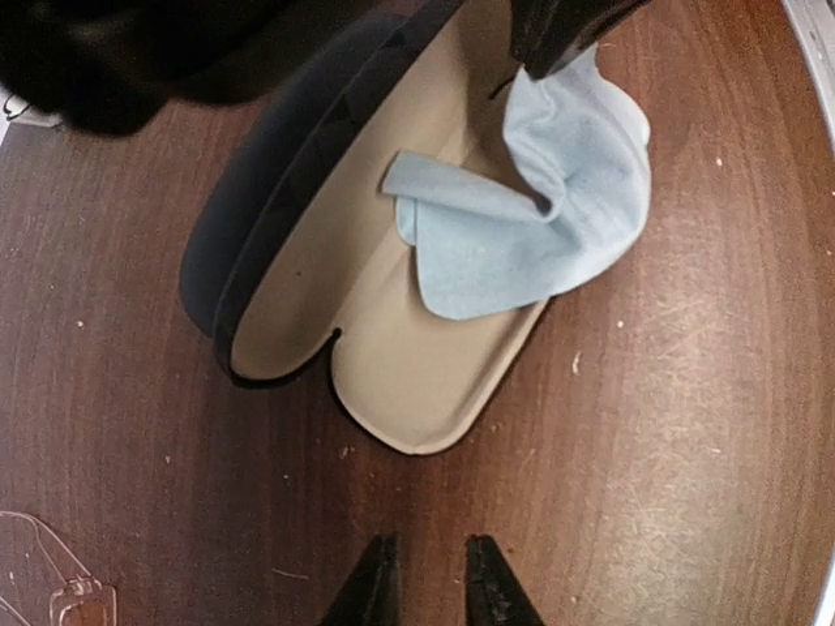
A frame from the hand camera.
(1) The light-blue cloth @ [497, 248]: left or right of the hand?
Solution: Right.
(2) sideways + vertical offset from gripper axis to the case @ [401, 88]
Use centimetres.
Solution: Left by 1 cm, up by 10 cm.
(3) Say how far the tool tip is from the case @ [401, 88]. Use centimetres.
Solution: 12 cm.
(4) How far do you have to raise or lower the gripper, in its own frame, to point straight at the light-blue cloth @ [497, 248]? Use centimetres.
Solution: Up by 5 cm.
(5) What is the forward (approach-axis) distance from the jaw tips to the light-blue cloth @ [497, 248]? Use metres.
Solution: 0.08 m.
